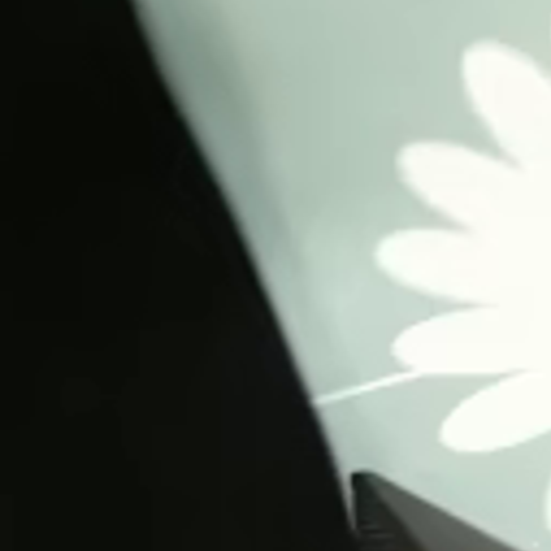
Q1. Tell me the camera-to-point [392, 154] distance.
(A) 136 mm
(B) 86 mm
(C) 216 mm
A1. (C)

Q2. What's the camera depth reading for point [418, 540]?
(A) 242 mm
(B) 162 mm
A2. (B)

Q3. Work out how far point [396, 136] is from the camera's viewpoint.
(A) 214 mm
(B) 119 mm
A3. (A)

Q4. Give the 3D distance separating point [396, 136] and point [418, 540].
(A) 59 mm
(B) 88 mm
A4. (B)

